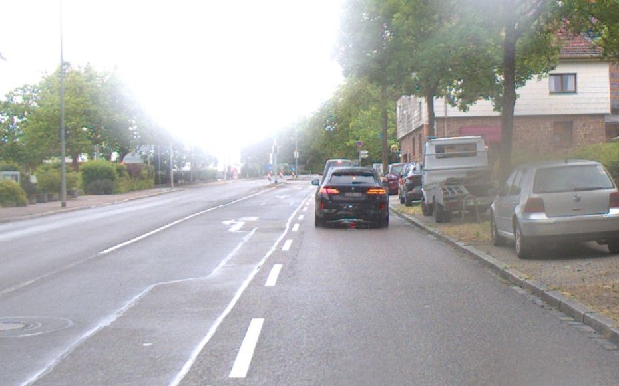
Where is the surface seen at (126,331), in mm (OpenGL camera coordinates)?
(-1674, -1208, -10064)

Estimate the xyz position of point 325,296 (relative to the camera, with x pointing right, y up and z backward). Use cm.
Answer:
(20, -115, -1256)

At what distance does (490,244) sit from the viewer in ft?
62.7

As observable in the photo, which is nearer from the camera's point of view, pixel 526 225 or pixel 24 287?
pixel 24 287

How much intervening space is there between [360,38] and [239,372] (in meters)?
25.7

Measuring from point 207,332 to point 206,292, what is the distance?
10.5ft

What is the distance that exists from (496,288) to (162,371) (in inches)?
258

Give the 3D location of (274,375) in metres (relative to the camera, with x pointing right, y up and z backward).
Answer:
(-0.25, -1.27, -7.94)

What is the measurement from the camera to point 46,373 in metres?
8.02

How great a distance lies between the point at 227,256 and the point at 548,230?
5.59 metres

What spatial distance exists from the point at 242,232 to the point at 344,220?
285cm

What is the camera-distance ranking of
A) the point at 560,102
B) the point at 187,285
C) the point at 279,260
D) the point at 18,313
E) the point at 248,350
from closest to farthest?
the point at 248,350 < the point at 18,313 < the point at 187,285 < the point at 279,260 < the point at 560,102

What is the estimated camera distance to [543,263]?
51.2 feet

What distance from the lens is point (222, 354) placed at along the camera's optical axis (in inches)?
347

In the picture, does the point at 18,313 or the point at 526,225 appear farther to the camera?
the point at 526,225

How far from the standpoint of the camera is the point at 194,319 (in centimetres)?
1094

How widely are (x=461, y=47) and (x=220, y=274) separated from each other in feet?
60.8

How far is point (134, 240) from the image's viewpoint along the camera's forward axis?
75.1 ft

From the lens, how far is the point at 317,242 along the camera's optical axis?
21.9 m

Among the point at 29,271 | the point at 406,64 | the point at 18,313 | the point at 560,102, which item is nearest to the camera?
the point at 18,313

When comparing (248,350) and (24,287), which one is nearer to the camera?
(248,350)

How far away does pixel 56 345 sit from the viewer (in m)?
9.30

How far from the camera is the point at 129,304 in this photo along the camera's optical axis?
12.3 m
